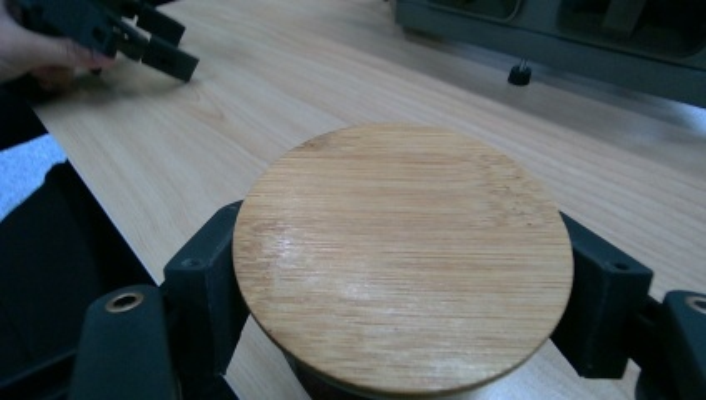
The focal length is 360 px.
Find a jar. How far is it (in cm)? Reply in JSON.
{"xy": [403, 257], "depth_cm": 6.8}
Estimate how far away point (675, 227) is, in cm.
18.0
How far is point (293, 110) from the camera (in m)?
0.27
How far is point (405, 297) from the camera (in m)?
0.06
